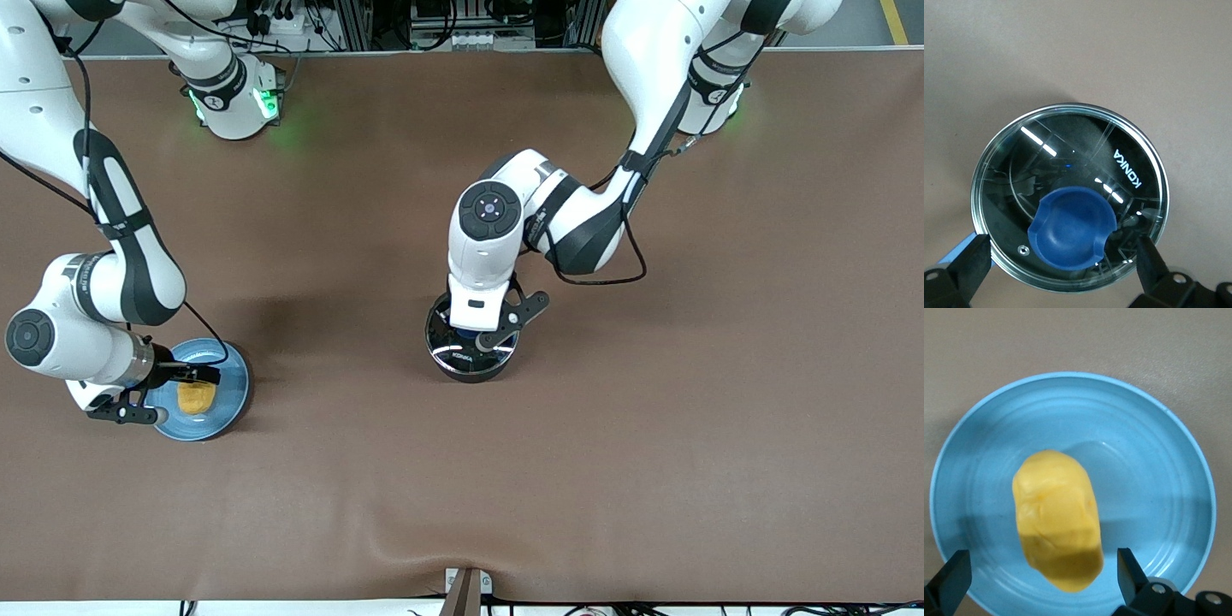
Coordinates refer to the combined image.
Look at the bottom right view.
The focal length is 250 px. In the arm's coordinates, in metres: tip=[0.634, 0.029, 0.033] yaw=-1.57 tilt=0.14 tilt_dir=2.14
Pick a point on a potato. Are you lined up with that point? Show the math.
Potato: pixel (1058, 516)
Going straight down, the gripper lands at: (1044, 553)
Error right in the image ≈ 0.012 m
Error up in the image ≈ 0.034 m
Image right, in the arm's axes = (cos(yaw), sin(yaw)) = (cos(-1.57), sin(-1.57)) = (0.001, -1.000)
Image up, in the arm's axes = (-sin(yaw), cos(yaw)) = (1.000, 0.001)
Move = error right * image right + error up * image up = 0.012 * (0.001, -1.000) + 0.034 * (1.000, 0.001) = (0.034, -0.012) m
Goal = tip + move = (0.634, 0.029) + (0.034, -0.012) = (0.668, 0.017) m
Distance to move = sqrt(0.034^2 + (-0.012)^2) = 0.036 m
Lined up (within 0.02 m)? 0.036 >= 0.02, so no
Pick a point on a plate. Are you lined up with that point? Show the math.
Plate: pixel (1142, 469)
Going straight down, the gripper lands at: (1044, 553)
Error right in the image ≈ 0.068 m
Error up in the image ≈ 0.050 m
Image right, in the arm's axes = (cos(yaw), sin(yaw)) = (cos(-1.57), sin(-1.57)) = (0.001, -1.000)
Image up, in the arm's axes = (-sin(yaw), cos(yaw)) = (1.000, 0.001)
Move = error right * image right + error up * image up = 0.068 * (0.001, -1.000) + 0.050 * (1.000, 0.001) = (0.050, -0.068) m
Goal = tip + move = (0.634, 0.029) + (0.050, -0.068) = (0.684, -0.039) m
Distance to move = sqrt(0.050^2 + (-0.068)^2) = 0.084 m
Lined up (within 0.02 m)? 0.084 >= 0.02, so no
